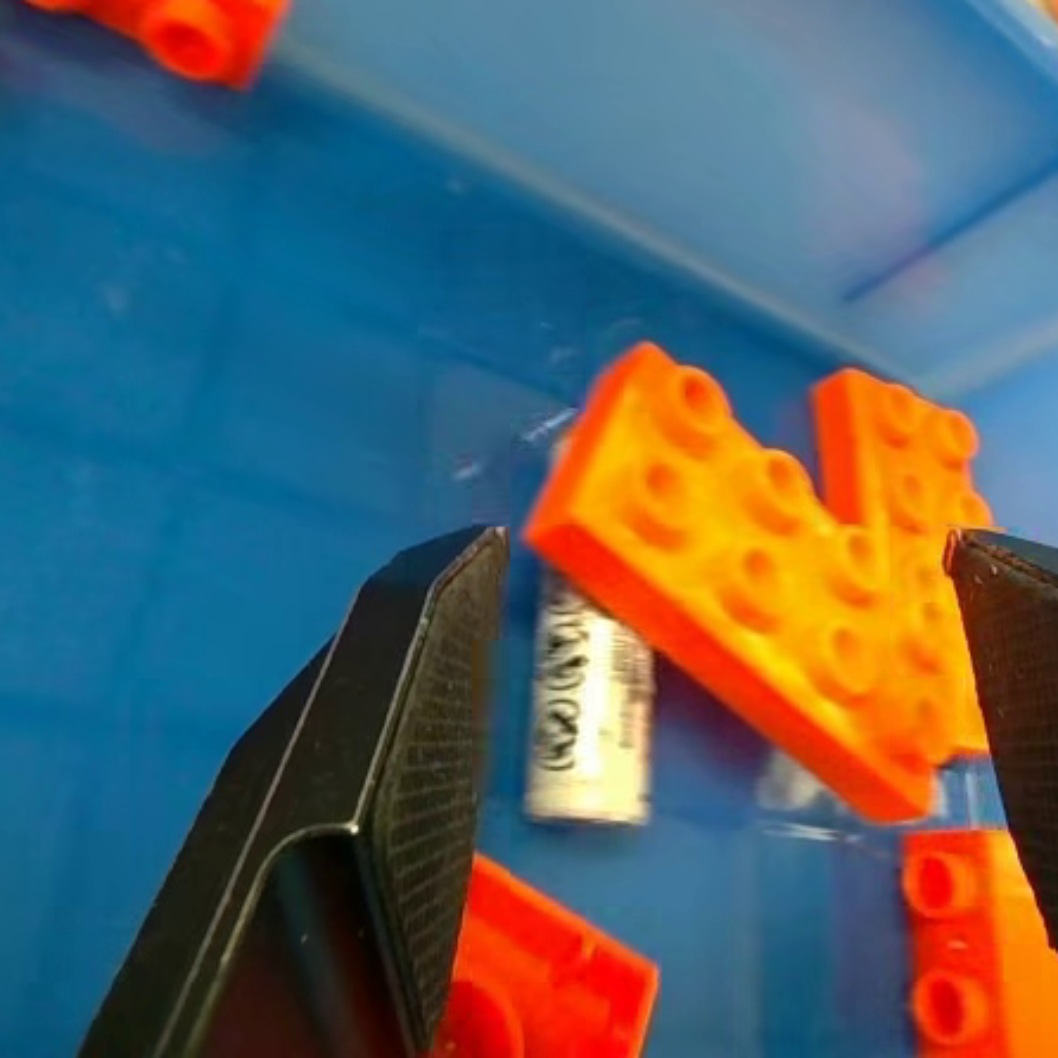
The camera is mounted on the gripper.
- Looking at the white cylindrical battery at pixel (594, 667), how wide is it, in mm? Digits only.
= 15
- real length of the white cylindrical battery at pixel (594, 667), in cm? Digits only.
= 2.6
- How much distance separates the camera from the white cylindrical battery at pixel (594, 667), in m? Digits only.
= 0.118
